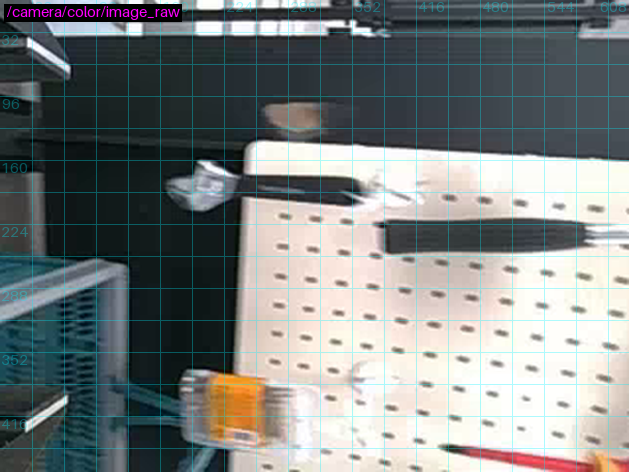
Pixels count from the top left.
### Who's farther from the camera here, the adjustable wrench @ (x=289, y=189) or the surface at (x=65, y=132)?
the surface at (x=65, y=132)

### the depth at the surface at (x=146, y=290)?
474 mm

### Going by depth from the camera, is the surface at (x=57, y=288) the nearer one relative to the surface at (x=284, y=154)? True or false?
true

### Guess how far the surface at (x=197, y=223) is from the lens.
453 mm

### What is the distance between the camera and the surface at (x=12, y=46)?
111 mm

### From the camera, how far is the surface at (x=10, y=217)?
434 mm

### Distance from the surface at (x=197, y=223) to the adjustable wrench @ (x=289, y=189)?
158 mm

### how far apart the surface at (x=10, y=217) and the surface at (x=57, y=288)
194 mm

